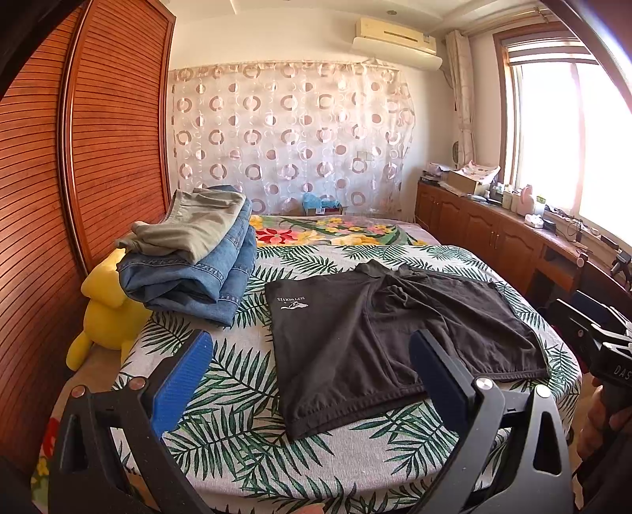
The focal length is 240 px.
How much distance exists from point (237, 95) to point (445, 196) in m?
1.91

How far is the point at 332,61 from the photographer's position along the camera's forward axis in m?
1.53

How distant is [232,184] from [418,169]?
1.70m

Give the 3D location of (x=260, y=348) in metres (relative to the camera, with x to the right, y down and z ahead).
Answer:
(-0.057, 0.096, 0.268)

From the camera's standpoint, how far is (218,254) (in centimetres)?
31.4

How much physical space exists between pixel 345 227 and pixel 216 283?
1.11 metres

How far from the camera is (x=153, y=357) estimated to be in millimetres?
235

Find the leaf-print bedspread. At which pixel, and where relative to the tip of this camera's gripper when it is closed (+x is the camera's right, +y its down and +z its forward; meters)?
[237,443], offset (-0.062, 0.118, 0.032)

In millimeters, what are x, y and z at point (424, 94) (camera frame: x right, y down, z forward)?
(1057, -1587, 1676)

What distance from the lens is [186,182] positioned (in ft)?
6.22

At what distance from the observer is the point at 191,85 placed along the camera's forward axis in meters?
1.50

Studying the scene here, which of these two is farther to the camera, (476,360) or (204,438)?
(476,360)

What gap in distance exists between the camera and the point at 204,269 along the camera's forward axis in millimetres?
284

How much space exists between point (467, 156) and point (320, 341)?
222.6 cm

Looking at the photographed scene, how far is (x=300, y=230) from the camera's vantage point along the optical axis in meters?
1.25

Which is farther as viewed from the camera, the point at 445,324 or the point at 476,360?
the point at 445,324

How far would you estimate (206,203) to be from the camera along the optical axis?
15.81 inches

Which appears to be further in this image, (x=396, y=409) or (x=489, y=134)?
(x=489, y=134)
